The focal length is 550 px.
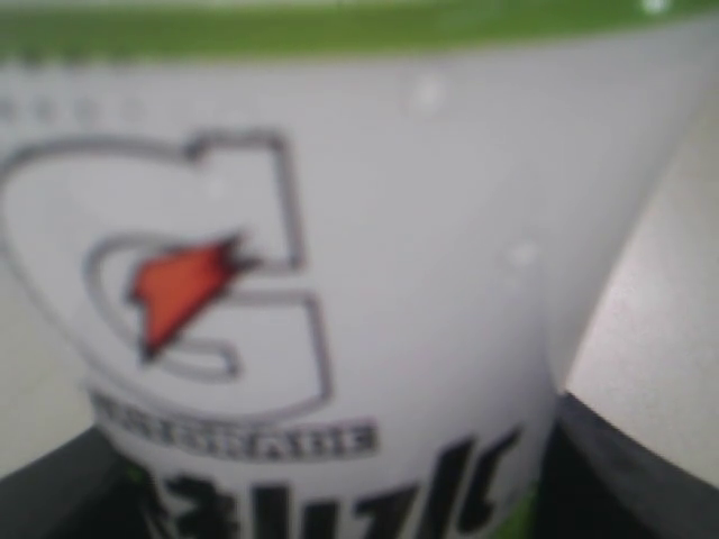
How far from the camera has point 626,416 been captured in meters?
0.175

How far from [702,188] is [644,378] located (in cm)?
14.5

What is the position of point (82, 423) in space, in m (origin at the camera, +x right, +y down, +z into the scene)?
(-0.101, 0.066, 0.205)

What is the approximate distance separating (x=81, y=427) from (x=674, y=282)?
9.27 inches

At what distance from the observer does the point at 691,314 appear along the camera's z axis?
0.209 metres

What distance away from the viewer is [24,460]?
193 millimetres

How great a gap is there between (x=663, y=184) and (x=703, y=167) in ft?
0.098

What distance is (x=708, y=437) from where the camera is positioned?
0.542 feet

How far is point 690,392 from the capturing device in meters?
0.180

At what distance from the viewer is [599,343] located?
0.203 metres

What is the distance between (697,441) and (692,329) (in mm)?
52

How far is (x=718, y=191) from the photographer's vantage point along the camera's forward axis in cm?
28.0

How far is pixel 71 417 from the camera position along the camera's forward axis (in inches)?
8.22

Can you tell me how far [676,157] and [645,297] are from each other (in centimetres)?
13.3

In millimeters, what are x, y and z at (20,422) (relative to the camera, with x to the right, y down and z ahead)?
(-126, 67, 209)

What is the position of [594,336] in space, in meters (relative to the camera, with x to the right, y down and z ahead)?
(0.088, 0.034, 0.206)

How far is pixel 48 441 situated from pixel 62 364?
4.5cm

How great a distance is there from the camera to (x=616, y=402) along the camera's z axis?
0.180m

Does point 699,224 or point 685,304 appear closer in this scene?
point 685,304
